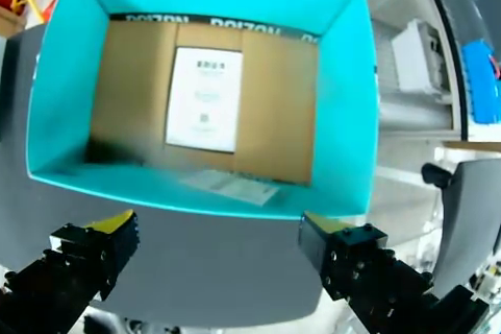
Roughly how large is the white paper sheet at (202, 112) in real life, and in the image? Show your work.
Real size ≈ 16.4 cm
Edge pixels: (199, 149), (208, 49)
Apparent size = √((208 - 199)² + (149 - 49)²) = 100 px
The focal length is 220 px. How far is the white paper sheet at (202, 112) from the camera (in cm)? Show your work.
Depth = focal length × real size / apparent size = 220 × 16.4 / 100 = 36.1 cm
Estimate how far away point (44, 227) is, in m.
0.344
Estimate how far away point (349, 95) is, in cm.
25.0
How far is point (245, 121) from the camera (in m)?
0.343
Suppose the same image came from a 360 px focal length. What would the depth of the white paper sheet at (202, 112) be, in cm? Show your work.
Depth = focal length × real size / apparent size = 360 × 16.4 / 100 = 59.0 cm
